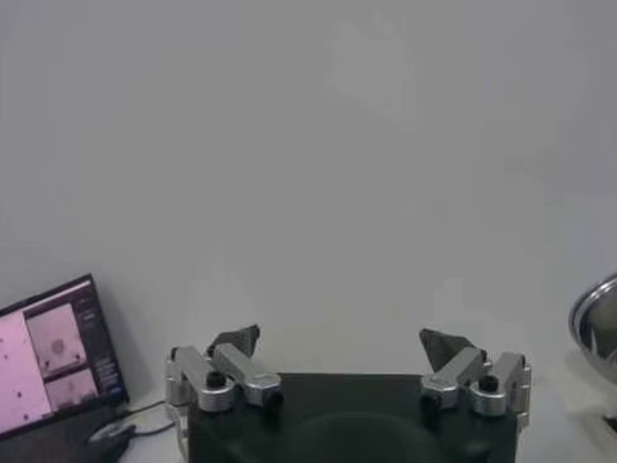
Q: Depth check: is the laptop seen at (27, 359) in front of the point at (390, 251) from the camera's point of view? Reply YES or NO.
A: NO.
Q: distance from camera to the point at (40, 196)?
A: 866 millimeters.
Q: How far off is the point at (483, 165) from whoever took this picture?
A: 654 millimeters.
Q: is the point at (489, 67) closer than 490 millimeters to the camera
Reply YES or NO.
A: NO.
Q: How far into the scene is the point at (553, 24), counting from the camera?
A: 607 millimeters.
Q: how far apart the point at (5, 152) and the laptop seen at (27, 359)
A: 426 millimeters.
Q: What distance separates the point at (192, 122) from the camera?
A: 770 millimeters.
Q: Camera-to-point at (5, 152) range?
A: 878 millimeters.
